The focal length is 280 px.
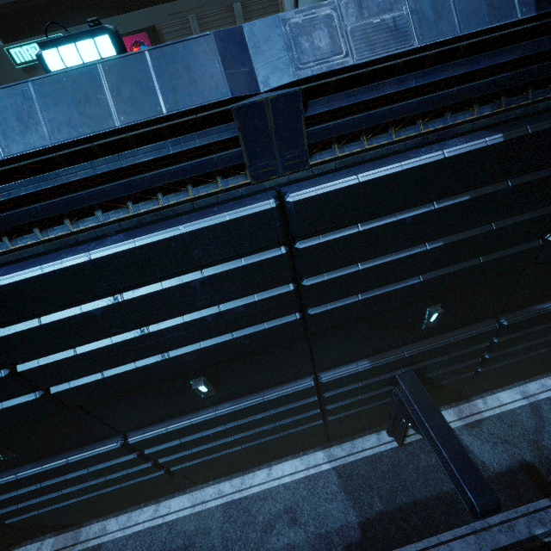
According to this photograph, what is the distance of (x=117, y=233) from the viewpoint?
4621 mm

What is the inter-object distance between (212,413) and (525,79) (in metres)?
10.2

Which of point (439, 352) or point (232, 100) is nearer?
point (232, 100)

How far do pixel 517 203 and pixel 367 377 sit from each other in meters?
5.99

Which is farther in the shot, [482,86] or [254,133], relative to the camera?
[482,86]

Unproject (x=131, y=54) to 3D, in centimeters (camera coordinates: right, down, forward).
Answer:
(-198, -303, 378)

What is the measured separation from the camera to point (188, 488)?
39.5 feet

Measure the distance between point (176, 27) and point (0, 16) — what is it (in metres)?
6.96

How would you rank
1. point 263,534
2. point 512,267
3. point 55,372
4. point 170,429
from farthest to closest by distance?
point 263,534 → point 170,429 → point 512,267 → point 55,372

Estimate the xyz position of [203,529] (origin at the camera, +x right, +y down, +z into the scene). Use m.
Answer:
(-2.85, 10.04, 10.91)

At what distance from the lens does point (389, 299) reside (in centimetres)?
655

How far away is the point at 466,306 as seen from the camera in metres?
7.84

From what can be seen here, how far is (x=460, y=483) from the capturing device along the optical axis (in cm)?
685

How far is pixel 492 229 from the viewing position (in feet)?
19.2

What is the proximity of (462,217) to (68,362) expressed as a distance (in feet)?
27.7

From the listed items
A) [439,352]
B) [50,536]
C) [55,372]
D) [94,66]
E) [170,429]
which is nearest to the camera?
[94,66]

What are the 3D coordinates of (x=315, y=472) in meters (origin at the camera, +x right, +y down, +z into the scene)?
(1.68, 8.26, 11.57)

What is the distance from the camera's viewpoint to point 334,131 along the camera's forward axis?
4.37m

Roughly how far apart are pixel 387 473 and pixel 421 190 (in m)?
11.5

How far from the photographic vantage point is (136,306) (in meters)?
5.09

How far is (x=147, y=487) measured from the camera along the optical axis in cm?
1096

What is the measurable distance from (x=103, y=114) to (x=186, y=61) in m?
1.35

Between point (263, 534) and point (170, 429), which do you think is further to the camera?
point (263, 534)
